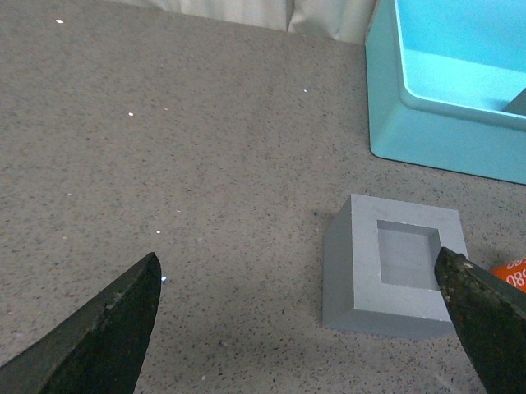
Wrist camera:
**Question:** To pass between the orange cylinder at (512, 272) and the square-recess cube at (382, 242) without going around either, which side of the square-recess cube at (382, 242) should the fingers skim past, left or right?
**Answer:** right

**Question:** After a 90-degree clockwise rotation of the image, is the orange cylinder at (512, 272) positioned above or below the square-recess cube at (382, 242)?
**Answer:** below

